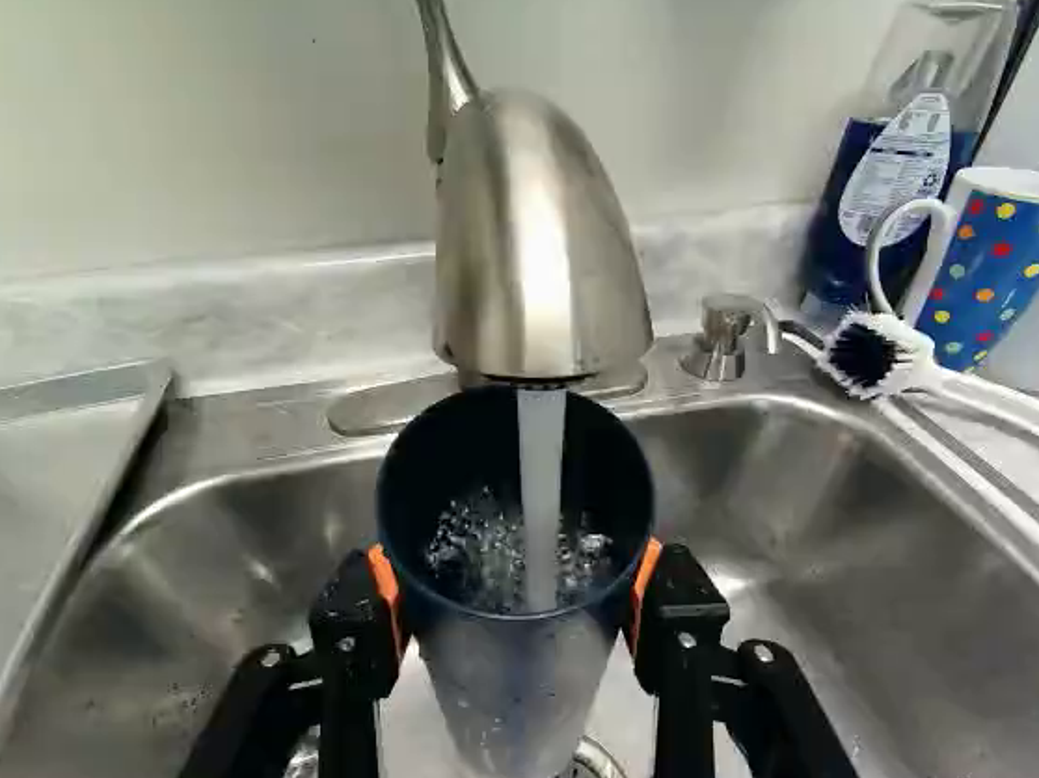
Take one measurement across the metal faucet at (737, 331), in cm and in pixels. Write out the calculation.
Physical size ≈ 6.8 cm
Endpoints: (720, 381), (749, 298)
Apparent size = √((749 − 720)² + (381 − 298)²) = 88 px
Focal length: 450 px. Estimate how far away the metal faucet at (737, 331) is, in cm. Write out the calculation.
Depth = focal length × physical size ÷ apparent size = 450 × 6.8 ÷ 88 = 34.8 cm
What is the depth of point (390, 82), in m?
0.305
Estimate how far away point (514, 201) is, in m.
0.099
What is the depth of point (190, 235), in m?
0.343
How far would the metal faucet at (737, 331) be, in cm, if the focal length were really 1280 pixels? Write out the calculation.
Depth = focal length × physical size ÷ apparent size = 1280 × 6.8 ÷ 88 = 98.9 cm
